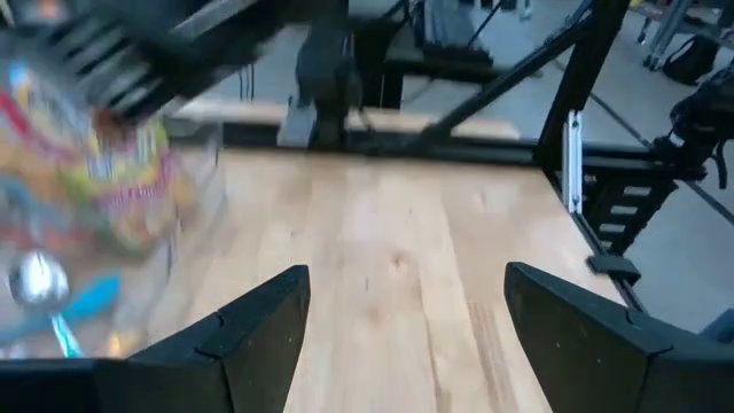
What's the move from fingertips to the spoon at pixel [39, 281], per gripper axis? 319 mm to the left / 124 mm down / 201 mm forward.
